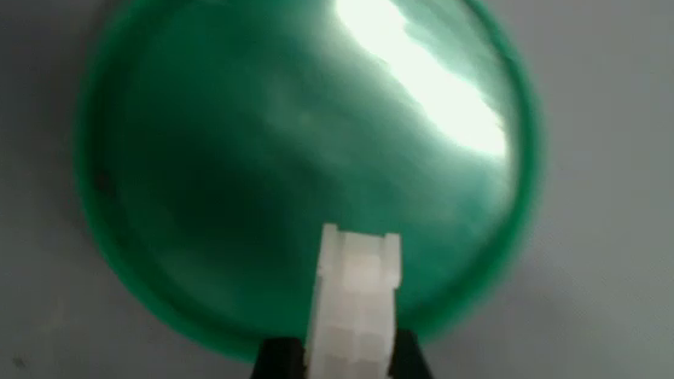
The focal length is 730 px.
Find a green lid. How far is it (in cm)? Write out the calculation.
Pixel: (300, 77)
Opposite edges: (77, 163), (531, 107)
Size in the image = √((531 - 77)² + (163 - 107)²) = 457 px
True size ≈ 9.0 cm
Distance = focal length · true size / size in the image = 730 · 9.0 / 457 = 14.4 cm
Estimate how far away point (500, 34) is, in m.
0.14
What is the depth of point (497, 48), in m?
0.14
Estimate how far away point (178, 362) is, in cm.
16.6
